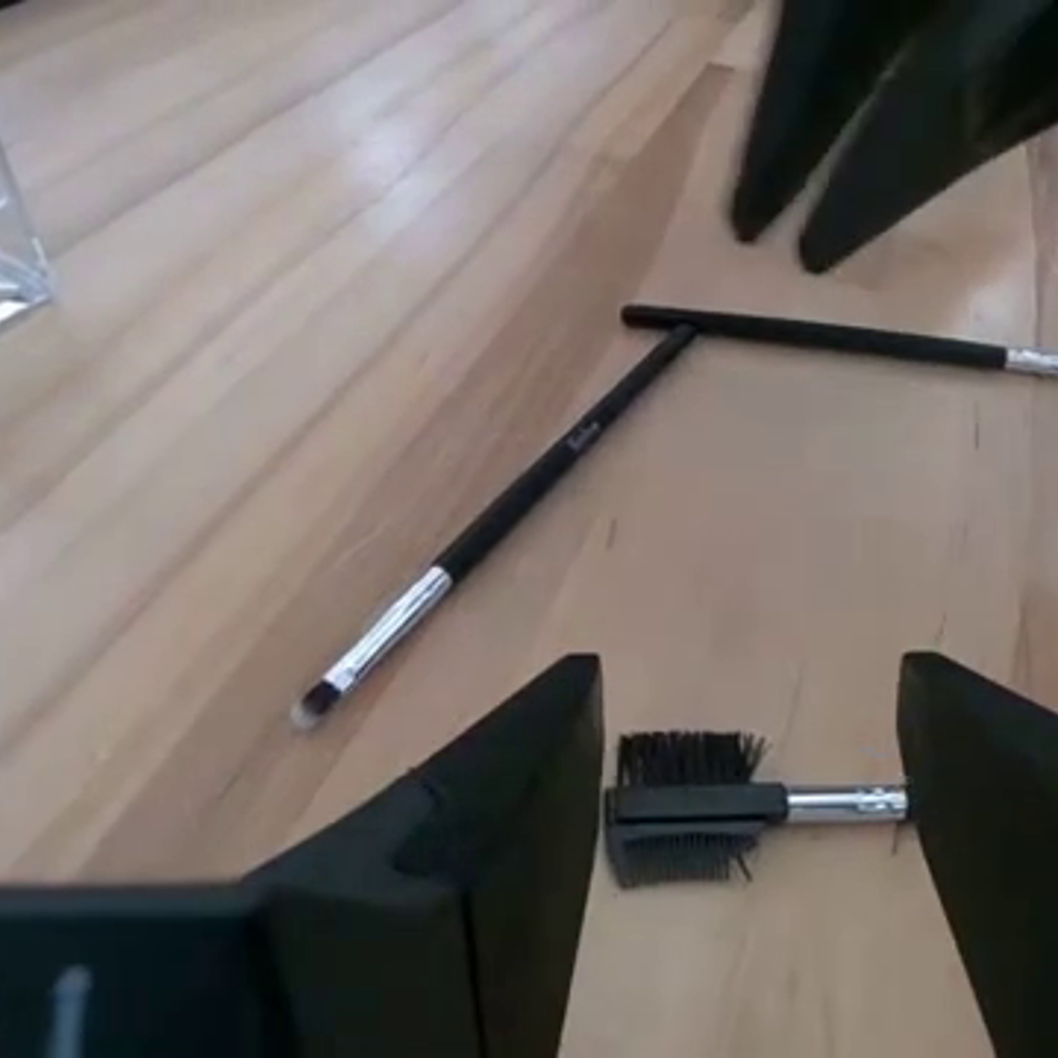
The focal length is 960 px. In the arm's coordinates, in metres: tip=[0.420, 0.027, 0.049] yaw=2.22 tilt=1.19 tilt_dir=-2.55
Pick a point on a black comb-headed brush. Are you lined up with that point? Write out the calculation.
Black comb-headed brush: pixel (700, 806)
Spot straight below the gripper: (690, 929)
Gap right in the picture ~ 0.002 m
Gap up in the picture ~ 0.019 m
Picture right, in the arm's axes = (cos(yaw), sin(yaw)) = (cos(2.22), sin(2.22)) = (-0.605, 0.797)
Picture up, in the arm's axes = (-sin(yaw), cos(yaw)) = (-0.797, -0.605)
Move = gap right * picture right + gap up * picture up = 0.002 * (-0.605, 0.797) + 0.019 * (-0.797, -0.605) = (-0.016, -0.010) m
New position = tip + move = (0.420, 0.027) + (-0.016, -0.010) = (0.404, 0.017) m
Distance to move = sqrt((-0.016)**2 + (-0.010)**2) = 0.019 m
Lined up (within 0.02 m)? 0.019 < 0.02, so yes
